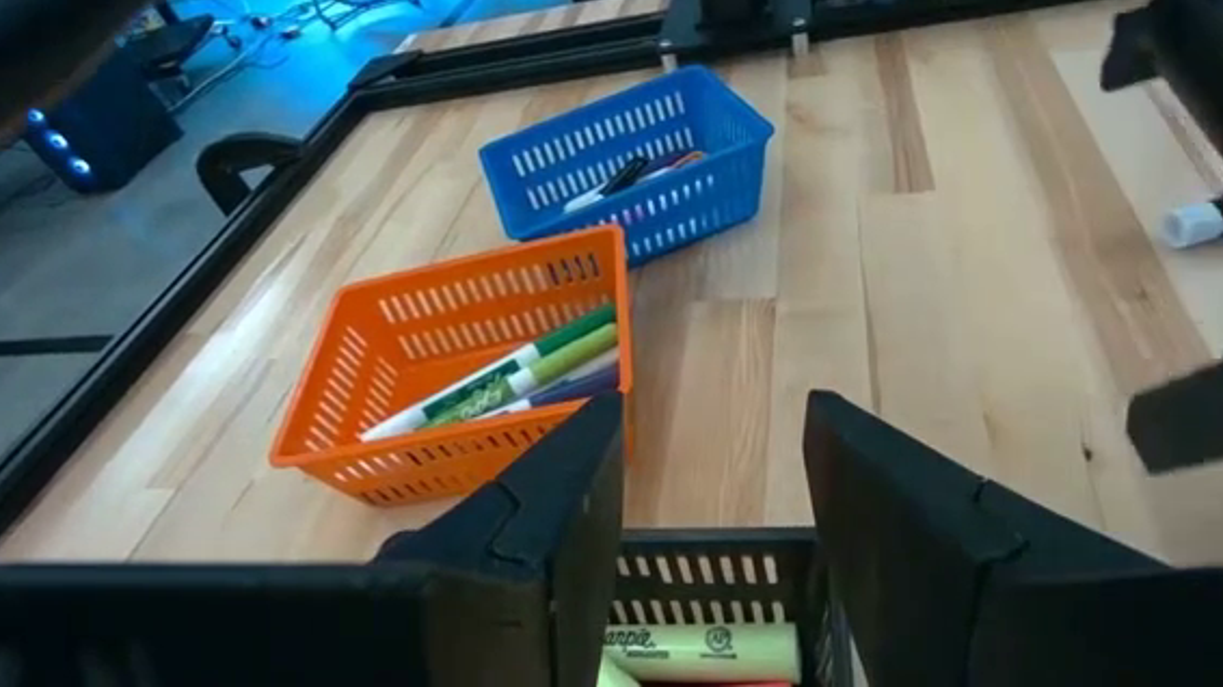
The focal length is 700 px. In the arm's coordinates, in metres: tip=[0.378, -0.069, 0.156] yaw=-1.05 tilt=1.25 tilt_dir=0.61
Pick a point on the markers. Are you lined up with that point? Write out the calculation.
Markers: pixel (508, 385)
Where the gripper would land if lowered vertically: below the image
Gap right in the image ≈ -0.117 m
Gap up in the image ≈ 0.158 m
Image right, in the arm's axes = (cos(yaw), sin(yaw)) = (cos(-1.05), sin(-1.05)) = (0.498, -0.867)
Image up, in the arm's axes = (-sin(yaw), cos(yaw)) = (0.867, 0.498)
Move = gap right × image right + gap up × image up = -0.117 × (0.498, -0.867) + 0.158 × (0.867, 0.498) = (0.079, 0.180) m
New position = tip + move = (0.378, -0.069) + (0.079, 0.180) = (0.457, 0.111) m
Distance to move = √(0.079² + 0.180²) = 0.197 m
Lined up (within 0.02 m)? 0.197 ≥ 0.02, so no
